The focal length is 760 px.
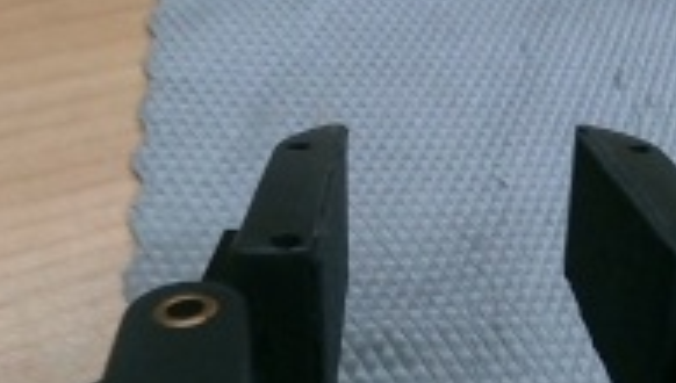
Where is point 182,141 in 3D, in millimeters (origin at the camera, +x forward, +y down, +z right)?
(167, -11, -33)

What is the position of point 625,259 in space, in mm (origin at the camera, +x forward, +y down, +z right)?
(84, 8, 33)

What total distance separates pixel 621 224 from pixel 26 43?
0.470 feet

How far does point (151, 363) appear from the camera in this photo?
6.3 centimetres

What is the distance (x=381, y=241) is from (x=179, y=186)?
0.144ft

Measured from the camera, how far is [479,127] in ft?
0.58

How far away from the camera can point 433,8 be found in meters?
0.20

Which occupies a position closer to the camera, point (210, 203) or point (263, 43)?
point (210, 203)

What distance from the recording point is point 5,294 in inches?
5.74

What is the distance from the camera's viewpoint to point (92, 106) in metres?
0.17

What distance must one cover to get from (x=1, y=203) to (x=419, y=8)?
0.356 feet

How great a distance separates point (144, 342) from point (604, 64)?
0.16 metres

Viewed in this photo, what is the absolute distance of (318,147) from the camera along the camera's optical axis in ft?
0.32

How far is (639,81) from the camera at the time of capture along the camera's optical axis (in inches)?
7.49

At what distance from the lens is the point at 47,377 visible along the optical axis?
139 mm

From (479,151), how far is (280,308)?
0.10m

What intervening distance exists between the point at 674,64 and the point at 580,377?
0.10 m

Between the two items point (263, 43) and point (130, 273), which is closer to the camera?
point (130, 273)

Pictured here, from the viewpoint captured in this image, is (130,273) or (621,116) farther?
(621,116)

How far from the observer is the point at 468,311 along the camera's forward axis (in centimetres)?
15.2

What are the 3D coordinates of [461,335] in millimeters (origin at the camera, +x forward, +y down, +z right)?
(149, 28, 25)
